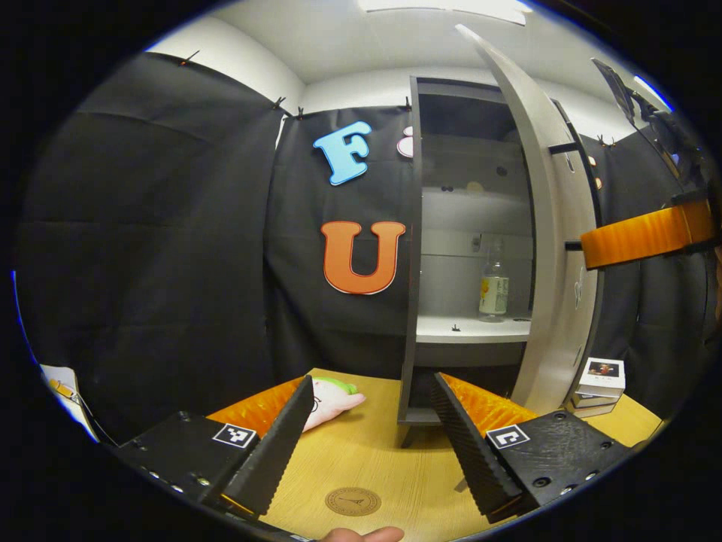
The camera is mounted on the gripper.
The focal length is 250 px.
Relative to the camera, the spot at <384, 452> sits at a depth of 41.2 centimeters.
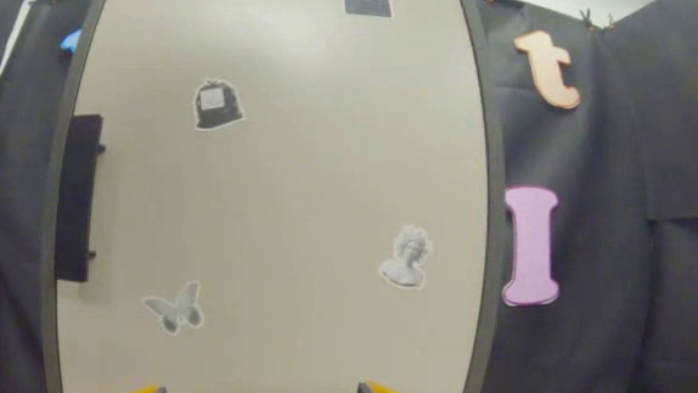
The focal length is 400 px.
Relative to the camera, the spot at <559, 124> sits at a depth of 101.2 centimeters.
